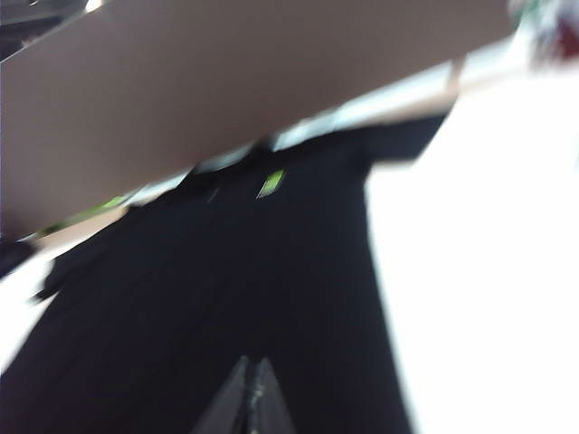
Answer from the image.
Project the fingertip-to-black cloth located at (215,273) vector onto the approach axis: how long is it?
about 297 millimeters
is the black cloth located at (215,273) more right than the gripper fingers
no
